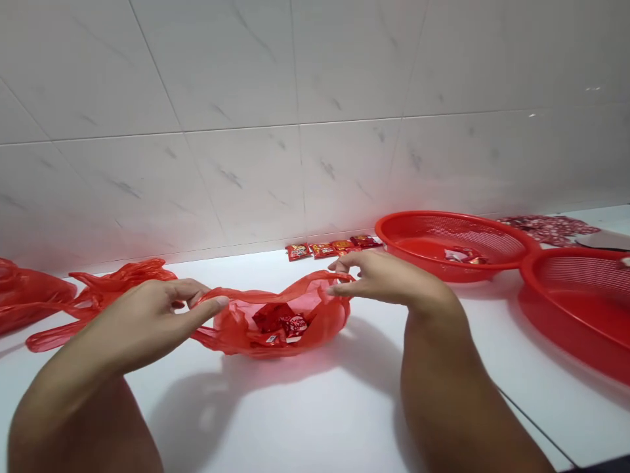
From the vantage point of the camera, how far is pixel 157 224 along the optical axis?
1.758ft

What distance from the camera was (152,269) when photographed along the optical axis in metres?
0.512

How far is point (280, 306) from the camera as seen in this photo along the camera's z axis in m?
0.429

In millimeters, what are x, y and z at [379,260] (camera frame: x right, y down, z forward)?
(74, 36, 250)

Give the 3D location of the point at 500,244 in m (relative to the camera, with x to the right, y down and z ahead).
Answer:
(0.571, 0.032, 0.708)

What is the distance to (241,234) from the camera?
62.9cm

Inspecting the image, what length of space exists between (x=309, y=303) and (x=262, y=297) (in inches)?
7.07

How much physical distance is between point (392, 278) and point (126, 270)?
0.665 m

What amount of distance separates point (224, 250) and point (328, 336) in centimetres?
48.4

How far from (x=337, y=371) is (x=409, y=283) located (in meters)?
0.272

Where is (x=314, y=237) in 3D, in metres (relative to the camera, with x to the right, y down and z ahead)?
(-0.006, 0.005, 0.716)

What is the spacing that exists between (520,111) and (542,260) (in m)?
0.535

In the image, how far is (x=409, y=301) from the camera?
22.2cm

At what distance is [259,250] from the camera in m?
0.685

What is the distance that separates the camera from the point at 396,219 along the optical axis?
0.626m

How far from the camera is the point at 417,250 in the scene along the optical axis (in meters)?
0.662

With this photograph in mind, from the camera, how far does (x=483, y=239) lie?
28.95 inches
